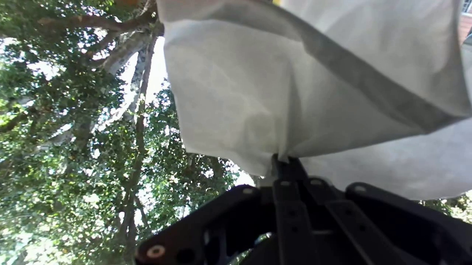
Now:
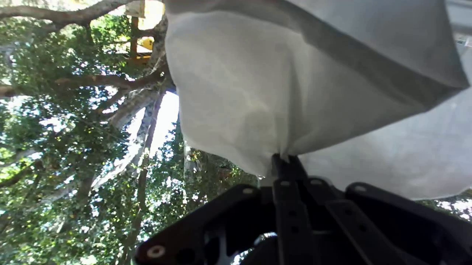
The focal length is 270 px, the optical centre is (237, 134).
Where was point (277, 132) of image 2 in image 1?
moved
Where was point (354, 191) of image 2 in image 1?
on the gripper
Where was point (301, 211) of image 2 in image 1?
on the gripper
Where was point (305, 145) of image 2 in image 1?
moved
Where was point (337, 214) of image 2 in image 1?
on the gripper
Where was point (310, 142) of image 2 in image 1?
moved
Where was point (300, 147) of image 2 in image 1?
moved
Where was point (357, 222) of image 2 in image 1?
on the gripper
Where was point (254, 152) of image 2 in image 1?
moved
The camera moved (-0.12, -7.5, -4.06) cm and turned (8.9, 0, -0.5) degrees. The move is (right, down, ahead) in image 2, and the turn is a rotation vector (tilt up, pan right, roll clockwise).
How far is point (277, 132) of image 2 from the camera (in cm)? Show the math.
Match in image 1: it moved, so can't triangulate
Depth: about 17.0 cm
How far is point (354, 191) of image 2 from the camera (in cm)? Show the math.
Match in image 1: it moves with the camera, so can't triangulate
Depth: about 11.9 cm
